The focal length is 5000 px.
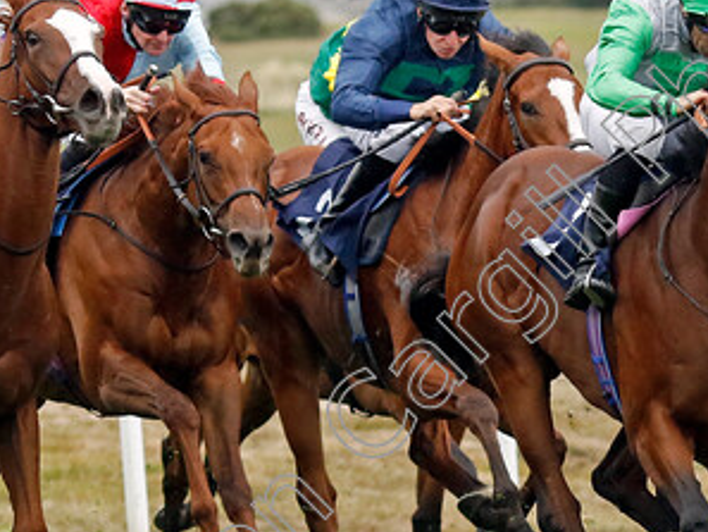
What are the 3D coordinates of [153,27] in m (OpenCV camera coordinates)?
(-0.67, -0.80, 16.74)

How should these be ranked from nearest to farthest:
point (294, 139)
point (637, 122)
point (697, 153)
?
point (697, 153), point (637, 122), point (294, 139)

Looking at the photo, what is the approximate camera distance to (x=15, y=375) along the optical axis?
15355 mm

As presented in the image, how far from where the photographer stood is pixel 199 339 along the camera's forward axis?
53.4ft

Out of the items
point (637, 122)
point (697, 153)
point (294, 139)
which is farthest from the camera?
point (294, 139)

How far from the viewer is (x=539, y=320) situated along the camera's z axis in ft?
49.7

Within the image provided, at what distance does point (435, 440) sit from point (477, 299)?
51.3 inches

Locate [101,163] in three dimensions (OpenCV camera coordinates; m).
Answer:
(-0.86, -0.35, 17.09)

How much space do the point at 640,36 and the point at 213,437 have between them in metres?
2.19

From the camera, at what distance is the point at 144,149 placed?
1686cm

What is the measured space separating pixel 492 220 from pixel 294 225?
84.8 inches

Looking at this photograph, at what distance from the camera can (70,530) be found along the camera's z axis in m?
23.5

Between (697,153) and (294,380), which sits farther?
(294,380)

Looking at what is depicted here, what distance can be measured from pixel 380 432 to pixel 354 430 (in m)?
0.24

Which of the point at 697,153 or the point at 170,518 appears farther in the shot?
the point at 170,518

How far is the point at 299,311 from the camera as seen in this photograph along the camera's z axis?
17913mm

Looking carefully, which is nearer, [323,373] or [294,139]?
[323,373]

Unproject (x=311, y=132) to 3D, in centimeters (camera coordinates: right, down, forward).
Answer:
(-18, -56, 2104)

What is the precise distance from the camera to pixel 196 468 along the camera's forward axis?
1568cm

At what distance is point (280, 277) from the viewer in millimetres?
17973

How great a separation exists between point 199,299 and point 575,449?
1201cm

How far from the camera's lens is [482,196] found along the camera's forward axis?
16.1 meters

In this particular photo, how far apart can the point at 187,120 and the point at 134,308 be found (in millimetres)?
639
